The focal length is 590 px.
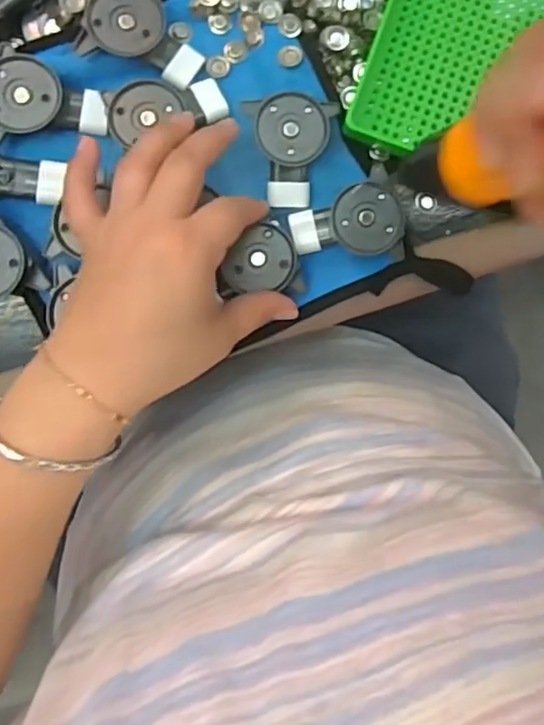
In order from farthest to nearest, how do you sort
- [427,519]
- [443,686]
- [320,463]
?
[320,463] > [427,519] > [443,686]

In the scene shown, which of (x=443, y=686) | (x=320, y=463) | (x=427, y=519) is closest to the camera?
(x=443, y=686)

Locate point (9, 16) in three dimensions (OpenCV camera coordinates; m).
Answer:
(-0.153, -0.204, 0.324)

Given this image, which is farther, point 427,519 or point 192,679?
point 427,519

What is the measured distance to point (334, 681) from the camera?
0.25 m

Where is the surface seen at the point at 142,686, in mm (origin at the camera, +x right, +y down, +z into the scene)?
(-47, 118, 266)

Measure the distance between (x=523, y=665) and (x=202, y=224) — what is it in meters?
0.21

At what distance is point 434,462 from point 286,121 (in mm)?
218

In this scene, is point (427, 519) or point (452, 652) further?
point (427, 519)

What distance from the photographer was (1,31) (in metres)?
0.33

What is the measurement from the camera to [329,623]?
26.0 centimetres

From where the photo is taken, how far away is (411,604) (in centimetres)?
25.9

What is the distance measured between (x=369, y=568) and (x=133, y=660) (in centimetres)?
10.3

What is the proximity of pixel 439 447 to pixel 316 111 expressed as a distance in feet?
0.70

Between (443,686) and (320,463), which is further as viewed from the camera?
(320,463)

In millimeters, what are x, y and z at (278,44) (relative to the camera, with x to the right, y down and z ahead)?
(4, -194, 325)

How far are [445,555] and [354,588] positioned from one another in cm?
4.1

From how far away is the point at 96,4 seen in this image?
1.003 feet

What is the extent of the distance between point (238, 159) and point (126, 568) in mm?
230

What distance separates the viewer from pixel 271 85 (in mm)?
329

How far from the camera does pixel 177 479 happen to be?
0.37 m

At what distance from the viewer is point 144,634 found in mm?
293

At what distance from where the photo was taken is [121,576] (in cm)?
33.3
